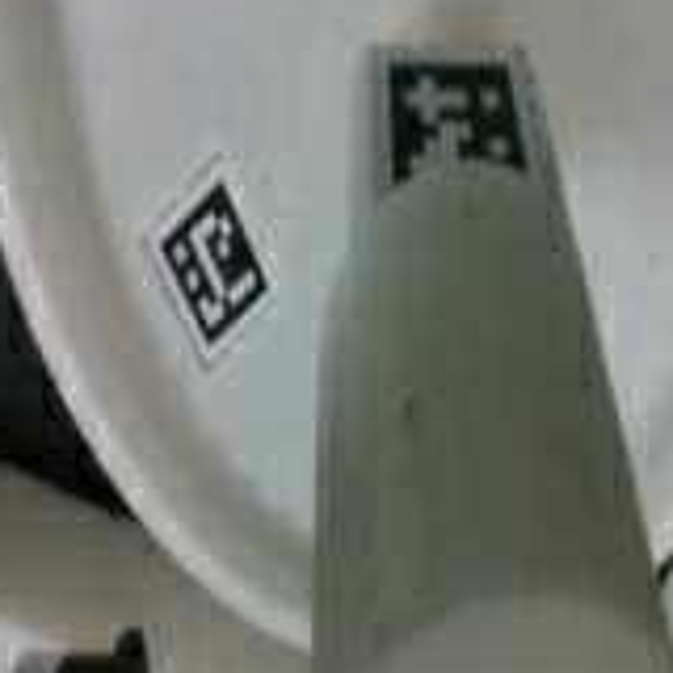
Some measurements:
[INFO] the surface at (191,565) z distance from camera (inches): 7.4
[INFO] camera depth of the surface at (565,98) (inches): 6.1
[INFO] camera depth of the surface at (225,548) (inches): 7.6
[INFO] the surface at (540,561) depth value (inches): 2.6
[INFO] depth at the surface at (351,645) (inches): 2.8
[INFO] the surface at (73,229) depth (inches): 6.7
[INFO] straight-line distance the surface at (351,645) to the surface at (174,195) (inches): 4.4
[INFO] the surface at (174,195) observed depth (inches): 6.6
